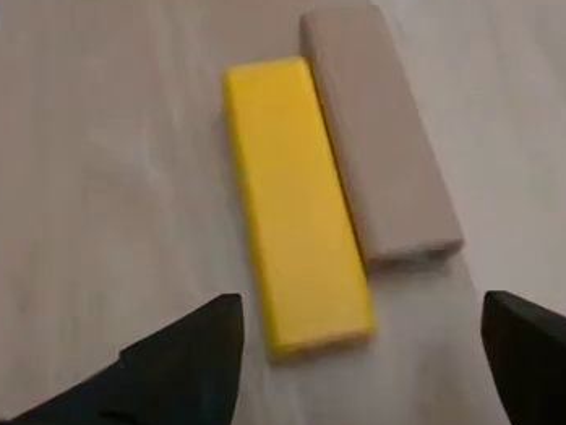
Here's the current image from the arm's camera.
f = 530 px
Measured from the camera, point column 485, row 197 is 0.14 m away.
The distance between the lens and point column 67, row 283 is 0.13 m.
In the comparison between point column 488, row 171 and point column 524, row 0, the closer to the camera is point column 488, row 171.
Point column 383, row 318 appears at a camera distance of 0.13 m.
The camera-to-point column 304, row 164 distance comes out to 0.13 m.
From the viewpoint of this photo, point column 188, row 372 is 0.07 m away.
